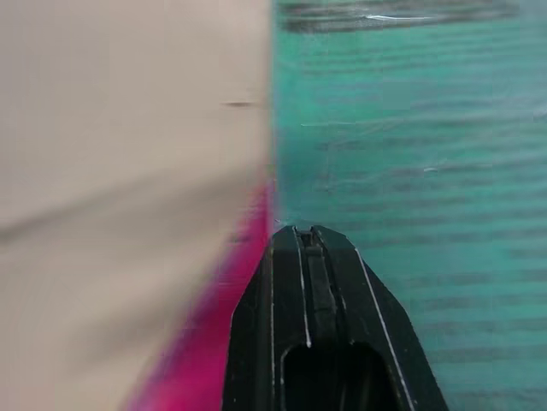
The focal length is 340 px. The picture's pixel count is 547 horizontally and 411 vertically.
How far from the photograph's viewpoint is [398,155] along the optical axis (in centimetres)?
10.9

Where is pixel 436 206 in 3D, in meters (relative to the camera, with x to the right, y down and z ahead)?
(0.050, 0.001, 0.101)

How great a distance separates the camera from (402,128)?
0.114 metres

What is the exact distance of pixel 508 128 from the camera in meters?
0.113

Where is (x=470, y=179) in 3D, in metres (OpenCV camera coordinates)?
(0.063, -0.008, 0.105)

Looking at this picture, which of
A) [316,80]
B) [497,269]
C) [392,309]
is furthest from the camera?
[316,80]

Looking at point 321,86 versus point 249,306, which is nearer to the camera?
point 249,306

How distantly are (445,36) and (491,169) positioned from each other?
6.0 cm

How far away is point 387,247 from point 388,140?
0.124 feet

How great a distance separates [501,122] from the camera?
115 millimetres

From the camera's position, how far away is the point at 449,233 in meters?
0.096

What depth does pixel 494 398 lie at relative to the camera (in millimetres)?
78

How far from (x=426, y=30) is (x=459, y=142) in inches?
2.15

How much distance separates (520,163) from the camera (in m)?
0.107

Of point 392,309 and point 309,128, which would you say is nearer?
point 392,309

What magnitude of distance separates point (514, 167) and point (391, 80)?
5.0 cm

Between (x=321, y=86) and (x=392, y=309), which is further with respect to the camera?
(x=321, y=86)

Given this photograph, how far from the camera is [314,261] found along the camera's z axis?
71 millimetres

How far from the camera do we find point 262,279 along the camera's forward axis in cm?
6.7

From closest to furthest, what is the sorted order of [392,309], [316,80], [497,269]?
[392,309]
[497,269]
[316,80]

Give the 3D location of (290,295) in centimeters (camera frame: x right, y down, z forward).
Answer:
(0.4, 1.7, 6.2)

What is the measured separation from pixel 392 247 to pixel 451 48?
3.38 inches
